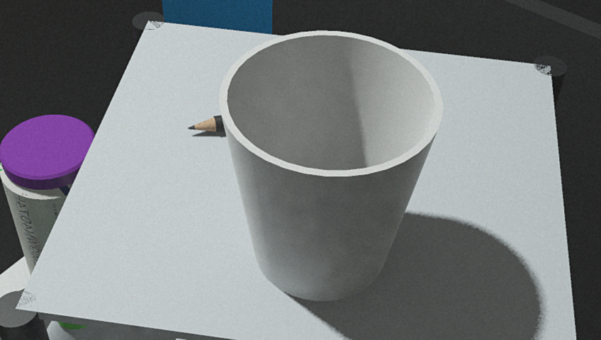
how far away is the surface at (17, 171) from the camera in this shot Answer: 653 mm
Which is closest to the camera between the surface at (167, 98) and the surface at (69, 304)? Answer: The surface at (69, 304)
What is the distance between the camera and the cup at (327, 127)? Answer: 391 mm
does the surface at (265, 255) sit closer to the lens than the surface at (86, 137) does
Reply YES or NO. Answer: YES
